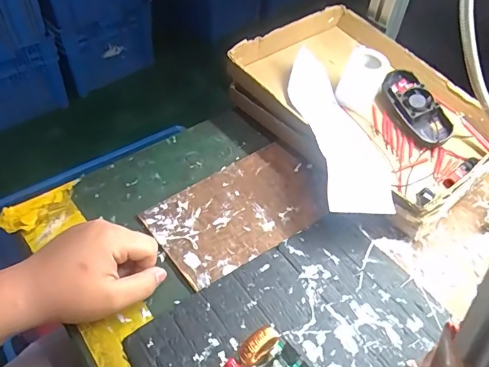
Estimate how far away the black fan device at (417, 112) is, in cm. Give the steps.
Edges: (390, 71), (443, 142)
Physical span: about 11.0 cm
Span in the image = sqrt((443 - 390)^2 + (142 - 71)^2) = 89 px
Focal length: about 430 px
Depth = focal length * physical span / span in the image = 430 * 11.0 / 89 = 53.1 cm
